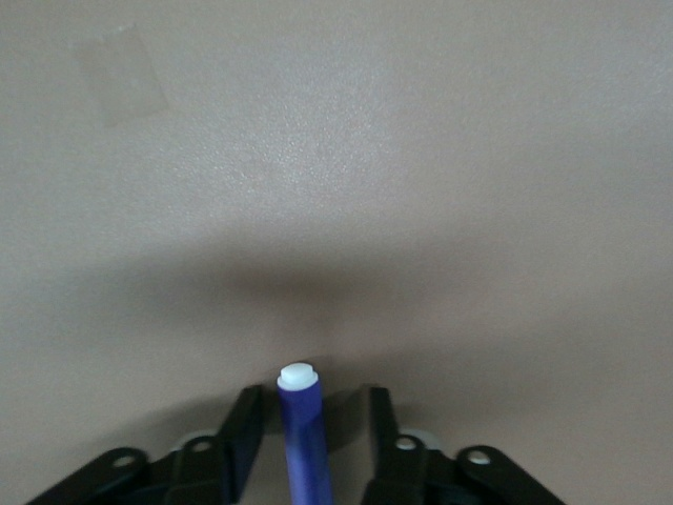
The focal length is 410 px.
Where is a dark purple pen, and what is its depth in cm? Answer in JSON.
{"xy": [302, 422], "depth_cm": 14.5}
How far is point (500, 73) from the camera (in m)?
0.148
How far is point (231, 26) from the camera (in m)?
0.136
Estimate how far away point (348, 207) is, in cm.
14.8
